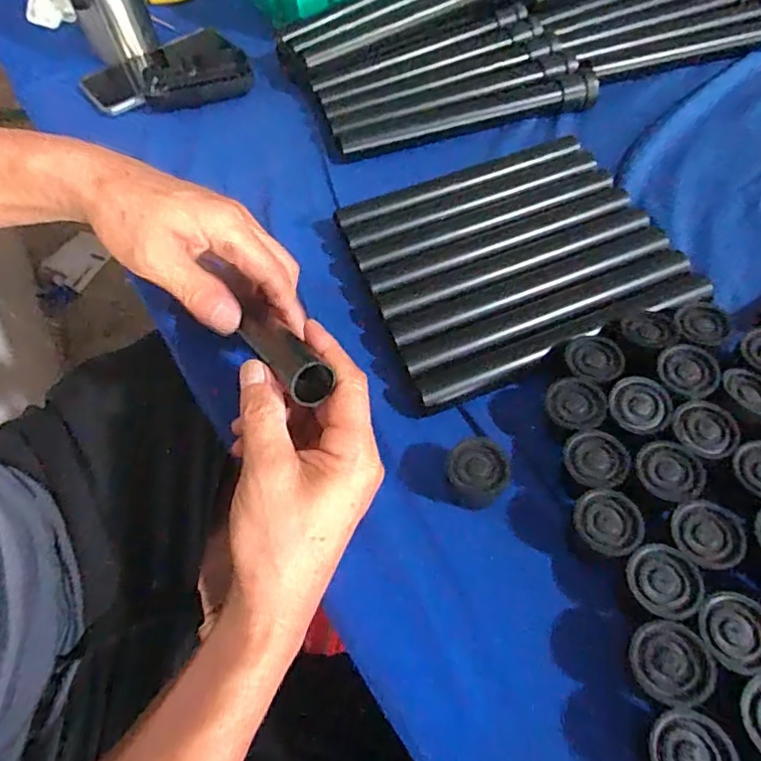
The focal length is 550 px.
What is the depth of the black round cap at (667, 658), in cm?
25.4
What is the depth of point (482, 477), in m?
0.313
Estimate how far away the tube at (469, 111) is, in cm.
51.7
